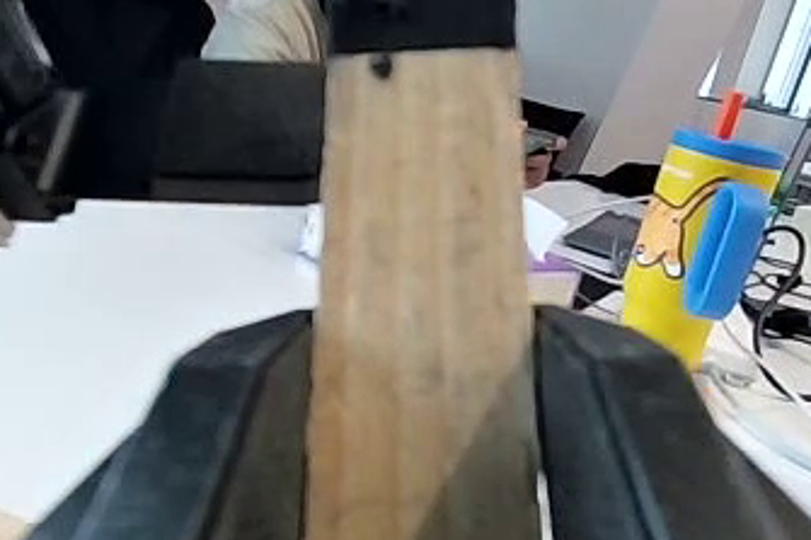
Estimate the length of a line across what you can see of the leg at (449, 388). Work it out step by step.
Actual size ≈ 2.8 cm
Opposite edges: (312, 394), (532, 386)
Size in pixels = √((532 − 312)² + (394 − 386)²) = 220 px
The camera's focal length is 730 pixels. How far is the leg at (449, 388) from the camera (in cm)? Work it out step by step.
Depth = focal length × actual size / size in pixels = 730 × 2.8 / 220 = 9.3 cm
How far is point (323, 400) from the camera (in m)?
0.094
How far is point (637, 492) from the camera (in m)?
0.062
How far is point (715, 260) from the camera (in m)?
0.499
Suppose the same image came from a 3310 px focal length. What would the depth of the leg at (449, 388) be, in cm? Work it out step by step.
Depth = focal length × actual size / size in pixels = 3310 × 2.8 / 220 = 42.1 cm
